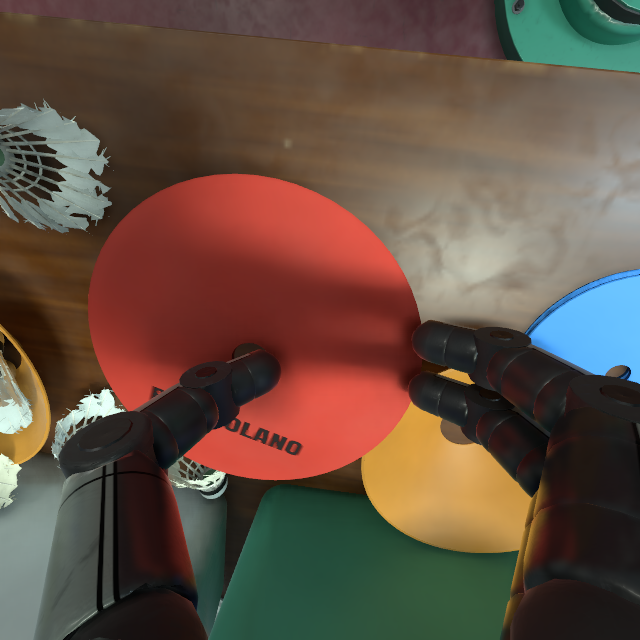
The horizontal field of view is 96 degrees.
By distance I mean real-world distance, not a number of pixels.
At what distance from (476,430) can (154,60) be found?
250mm

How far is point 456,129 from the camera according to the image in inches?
6.52

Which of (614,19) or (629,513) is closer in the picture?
(629,513)

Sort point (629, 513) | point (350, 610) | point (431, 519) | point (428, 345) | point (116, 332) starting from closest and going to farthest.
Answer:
point (629, 513) → point (428, 345) → point (116, 332) → point (350, 610) → point (431, 519)

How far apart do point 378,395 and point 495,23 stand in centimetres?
100.0

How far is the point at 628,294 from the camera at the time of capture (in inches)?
7.37

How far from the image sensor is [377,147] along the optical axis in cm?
17.2

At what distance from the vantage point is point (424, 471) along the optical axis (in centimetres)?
23.9

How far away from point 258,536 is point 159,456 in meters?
0.209

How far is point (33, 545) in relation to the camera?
0.709 feet

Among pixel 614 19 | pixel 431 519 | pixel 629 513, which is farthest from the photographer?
pixel 614 19

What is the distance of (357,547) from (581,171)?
0.304 m

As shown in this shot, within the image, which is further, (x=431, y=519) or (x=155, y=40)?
(x=431, y=519)

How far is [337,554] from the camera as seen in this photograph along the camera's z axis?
22.2 centimetres

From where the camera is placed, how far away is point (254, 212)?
10.4 centimetres

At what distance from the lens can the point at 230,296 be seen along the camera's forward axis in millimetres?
117

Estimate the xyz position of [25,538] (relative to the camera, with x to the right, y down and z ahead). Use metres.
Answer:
(-0.227, 0.168, 0.219)

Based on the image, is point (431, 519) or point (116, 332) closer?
point (116, 332)

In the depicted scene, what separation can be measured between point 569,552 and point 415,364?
0.087 m

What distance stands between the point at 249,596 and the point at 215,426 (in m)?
0.177

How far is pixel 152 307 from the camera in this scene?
0.122m

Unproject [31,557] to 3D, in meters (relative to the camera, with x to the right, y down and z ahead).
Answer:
(-0.212, 0.174, 0.209)

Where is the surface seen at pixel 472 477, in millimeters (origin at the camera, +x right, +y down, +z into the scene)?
(130, 134, 242)
